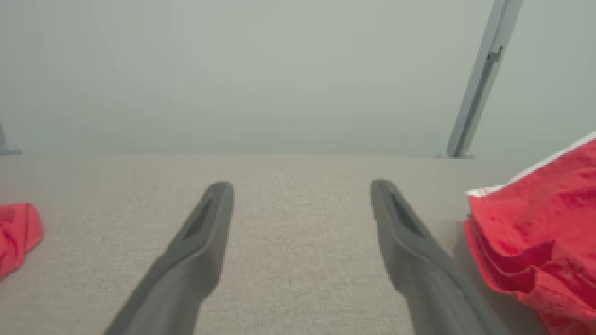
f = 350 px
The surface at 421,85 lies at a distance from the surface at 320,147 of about 25.7 cm.
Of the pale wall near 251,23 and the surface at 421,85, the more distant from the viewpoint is the surface at 421,85.
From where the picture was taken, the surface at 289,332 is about 21.4 cm away.
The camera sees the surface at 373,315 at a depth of 23.0 cm.
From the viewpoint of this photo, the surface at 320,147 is 77.3 cm away.
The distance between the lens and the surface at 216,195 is 9.3 cm.
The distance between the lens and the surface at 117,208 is 31.0 cm.
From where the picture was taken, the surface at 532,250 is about 22.0 cm away.
